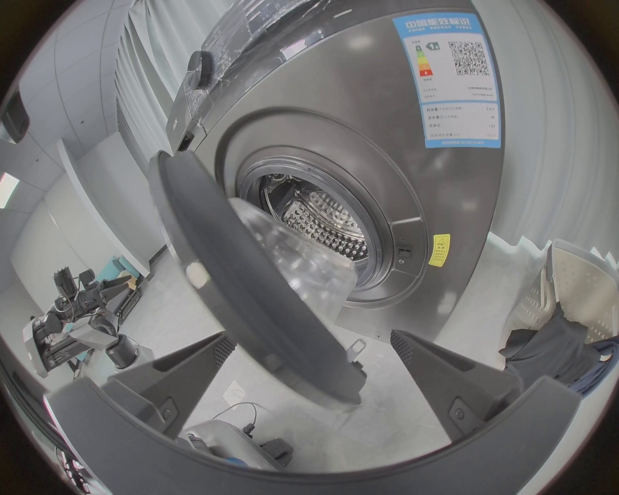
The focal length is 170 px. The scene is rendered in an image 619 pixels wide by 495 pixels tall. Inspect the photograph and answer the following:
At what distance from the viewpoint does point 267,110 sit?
0.527 feet

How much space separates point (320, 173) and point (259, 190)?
19.7 cm

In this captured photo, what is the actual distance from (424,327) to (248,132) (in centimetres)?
50.0

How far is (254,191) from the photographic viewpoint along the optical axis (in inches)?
13.21

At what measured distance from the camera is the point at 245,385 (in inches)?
21.99

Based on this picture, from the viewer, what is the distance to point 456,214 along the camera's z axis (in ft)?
0.446

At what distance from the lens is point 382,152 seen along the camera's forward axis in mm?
140

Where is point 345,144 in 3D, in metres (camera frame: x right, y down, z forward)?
(0.037, -0.106, 0.156)

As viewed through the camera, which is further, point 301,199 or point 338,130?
point 301,199

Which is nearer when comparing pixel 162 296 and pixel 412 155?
pixel 412 155

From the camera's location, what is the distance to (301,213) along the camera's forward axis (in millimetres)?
655

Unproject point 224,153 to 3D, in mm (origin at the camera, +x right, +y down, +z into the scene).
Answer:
(-157, -171, 263)

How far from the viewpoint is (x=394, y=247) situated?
22.3cm

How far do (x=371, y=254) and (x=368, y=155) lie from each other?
0.490 feet

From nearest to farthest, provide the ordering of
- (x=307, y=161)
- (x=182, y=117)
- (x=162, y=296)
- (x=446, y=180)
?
(x=446, y=180) → (x=307, y=161) → (x=182, y=117) → (x=162, y=296)

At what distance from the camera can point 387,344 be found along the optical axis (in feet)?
1.675

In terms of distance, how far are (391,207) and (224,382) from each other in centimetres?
92.3

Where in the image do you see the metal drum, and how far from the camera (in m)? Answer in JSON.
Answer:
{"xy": [316, 219], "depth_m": 0.632}
